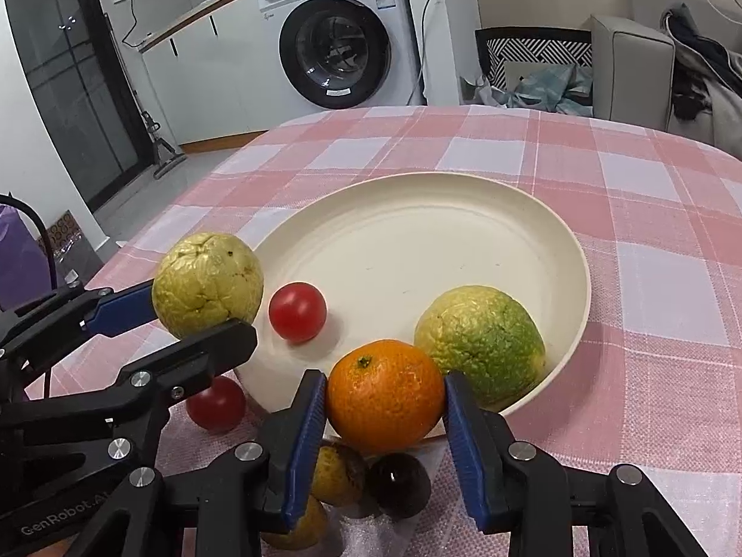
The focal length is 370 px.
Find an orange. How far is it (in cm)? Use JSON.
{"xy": [384, 391], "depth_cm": 10.5}
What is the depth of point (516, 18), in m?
1.23
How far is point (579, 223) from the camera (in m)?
0.23
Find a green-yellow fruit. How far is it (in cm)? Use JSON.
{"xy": [477, 331], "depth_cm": 12.6}
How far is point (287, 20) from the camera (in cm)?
108.6
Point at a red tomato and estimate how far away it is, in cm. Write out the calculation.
Position in the image: (298, 307)
Edge pixels: (276, 291), (318, 332)
Apparent span = sqrt((318 - 276)**2 + (332 - 291)**2) = 59 px
Physical span ~ 3.1 cm
Distance from the camera = focal length * physical span / apparent span = 370 * 3.1 / 59 = 19.4 cm
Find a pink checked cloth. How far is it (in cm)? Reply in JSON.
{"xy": [683, 221], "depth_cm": 21.1}
